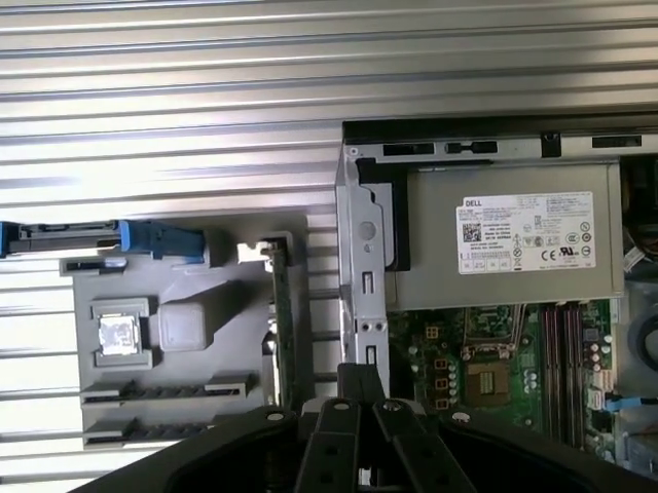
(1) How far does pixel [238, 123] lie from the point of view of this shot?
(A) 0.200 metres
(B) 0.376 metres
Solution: (B)
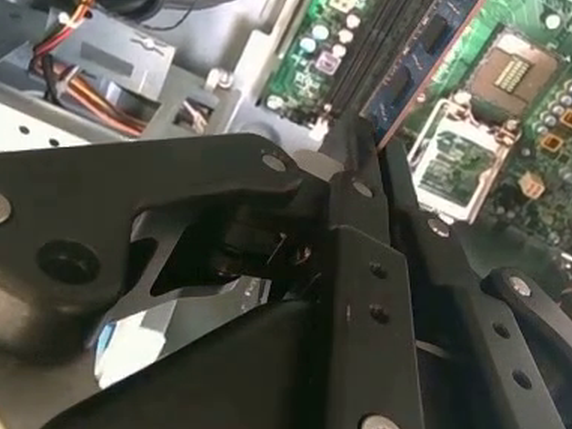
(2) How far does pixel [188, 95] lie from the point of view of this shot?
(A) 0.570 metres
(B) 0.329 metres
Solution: (B)
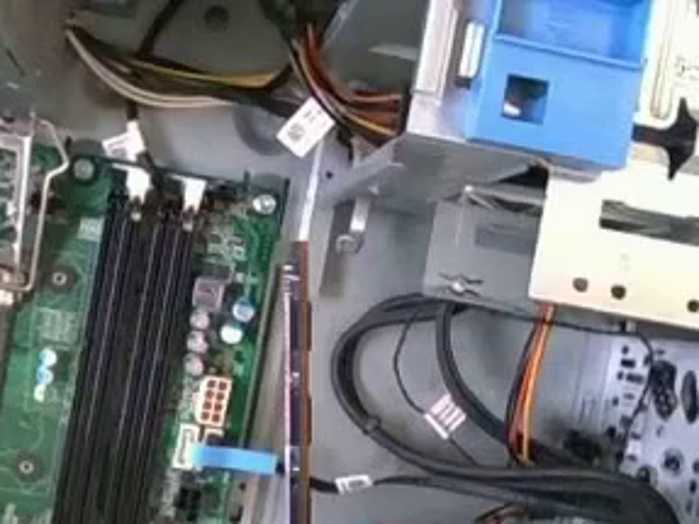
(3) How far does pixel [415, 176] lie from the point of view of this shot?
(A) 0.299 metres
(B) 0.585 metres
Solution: (A)
